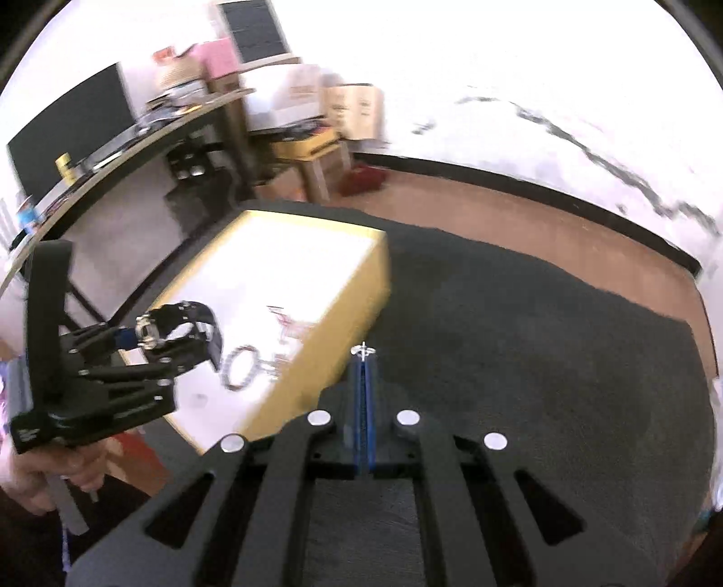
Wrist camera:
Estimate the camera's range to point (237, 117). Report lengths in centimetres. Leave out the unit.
110.0

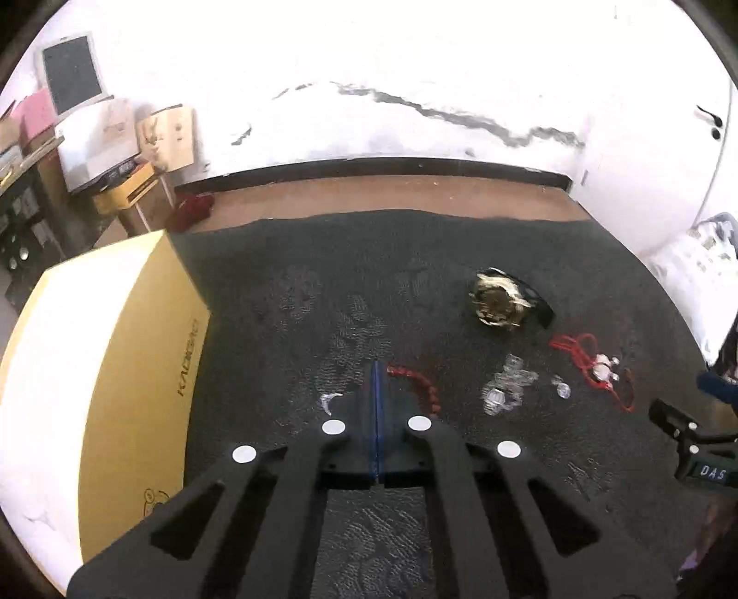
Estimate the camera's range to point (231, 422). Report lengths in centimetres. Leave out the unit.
19.1

